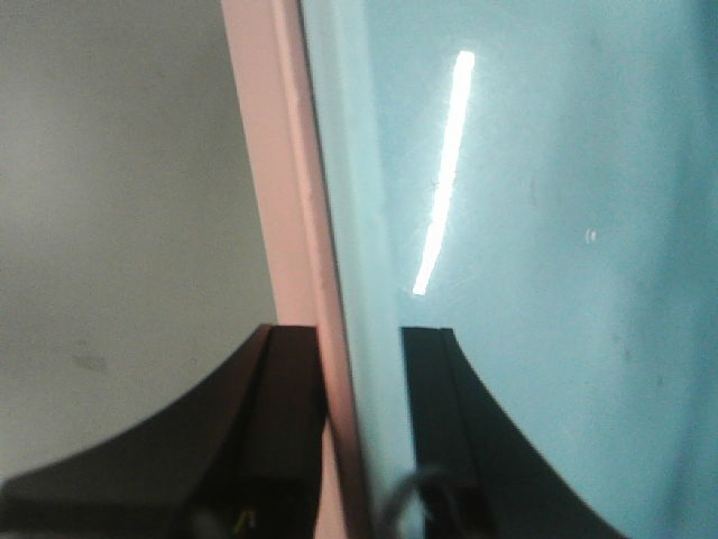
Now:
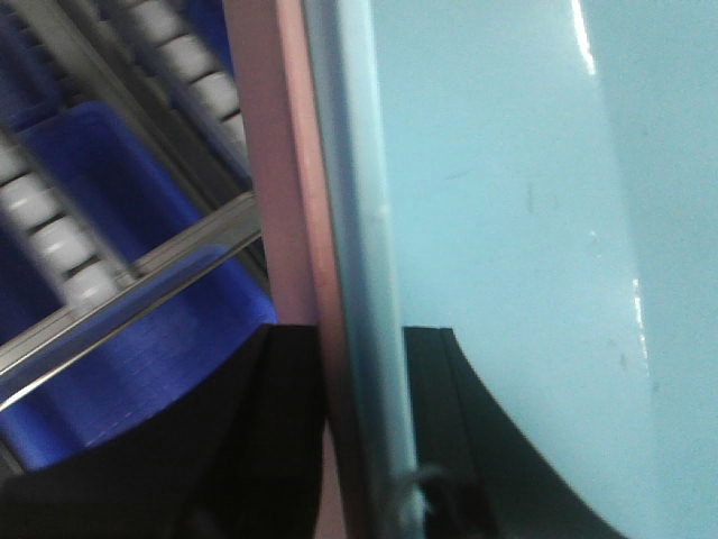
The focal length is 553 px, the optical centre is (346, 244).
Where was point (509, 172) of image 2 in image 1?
[514, 168]
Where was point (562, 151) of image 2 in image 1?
[568, 146]
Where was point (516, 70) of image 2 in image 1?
[522, 64]
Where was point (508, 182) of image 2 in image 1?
[513, 178]
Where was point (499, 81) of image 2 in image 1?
[504, 76]
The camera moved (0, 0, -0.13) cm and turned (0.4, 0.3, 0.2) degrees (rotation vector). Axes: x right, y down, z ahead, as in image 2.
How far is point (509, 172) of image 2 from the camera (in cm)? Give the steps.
Same point in image 1: (514, 168)
Lens distortion: small
With the camera's turn undone = (514, 168) rotated by (-0.4, -0.3, -0.2) degrees = (510, 171)
Shift in x = 510 - 509 = 1 px, too small to triangulate
Estimated depth ≈ 19.8 cm
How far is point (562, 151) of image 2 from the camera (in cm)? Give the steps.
Same point in image 1: (568, 146)
Lens distortion: small
With the camera's turn undone = (568, 146) rotated by (-0.4, -0.3, -0.2) degrees = (564, 149)
Shift in x = 564 - 562 = 2 px, too small to triangulate
Estimated depth ≈ 20.9 cm
